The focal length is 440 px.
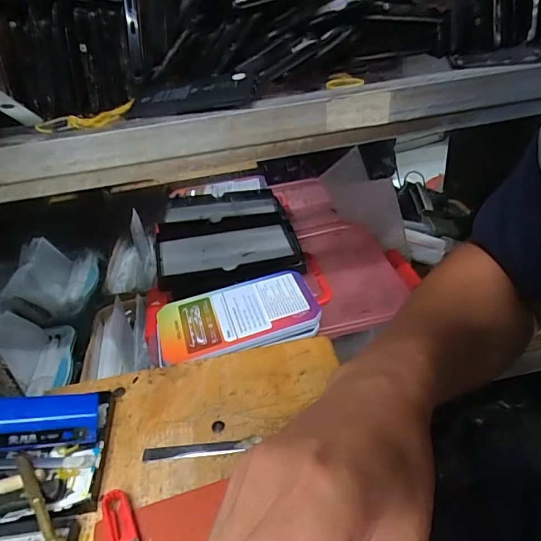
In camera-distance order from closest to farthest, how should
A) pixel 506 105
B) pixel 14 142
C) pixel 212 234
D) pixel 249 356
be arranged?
pixel 14 142 < pixel 506 105 < pixel 249 356 < pixel 212 234

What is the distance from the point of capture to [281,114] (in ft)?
1.054

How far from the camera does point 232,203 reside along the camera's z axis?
2.295 feet

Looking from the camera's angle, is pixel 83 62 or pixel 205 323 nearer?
pixel 83 62

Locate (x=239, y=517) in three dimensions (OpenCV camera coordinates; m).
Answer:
(-0.011, 0.090, 0.162)

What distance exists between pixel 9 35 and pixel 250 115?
19.1 centimetres

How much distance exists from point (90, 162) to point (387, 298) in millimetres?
357

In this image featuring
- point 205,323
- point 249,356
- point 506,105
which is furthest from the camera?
point 205,323

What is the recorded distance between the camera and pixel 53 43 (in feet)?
1.044

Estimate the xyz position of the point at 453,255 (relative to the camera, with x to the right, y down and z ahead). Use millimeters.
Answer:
(152, -12, 368)

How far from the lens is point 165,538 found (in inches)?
11.64

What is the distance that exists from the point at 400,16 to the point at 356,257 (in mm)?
310

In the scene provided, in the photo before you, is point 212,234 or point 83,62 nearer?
point 83,62

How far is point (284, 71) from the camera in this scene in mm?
341

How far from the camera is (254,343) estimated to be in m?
0.463

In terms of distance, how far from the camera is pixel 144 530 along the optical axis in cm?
30.2

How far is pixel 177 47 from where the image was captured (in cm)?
34.0

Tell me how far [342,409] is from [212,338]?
0.286 m

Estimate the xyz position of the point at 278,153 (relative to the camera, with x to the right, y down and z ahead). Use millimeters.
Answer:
(6, -90, 338)

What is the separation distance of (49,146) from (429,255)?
0.528 m

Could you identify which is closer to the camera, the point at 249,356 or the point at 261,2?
the point at 261,2

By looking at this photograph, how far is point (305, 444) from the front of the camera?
0.173m

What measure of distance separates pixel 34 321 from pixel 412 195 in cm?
66.7
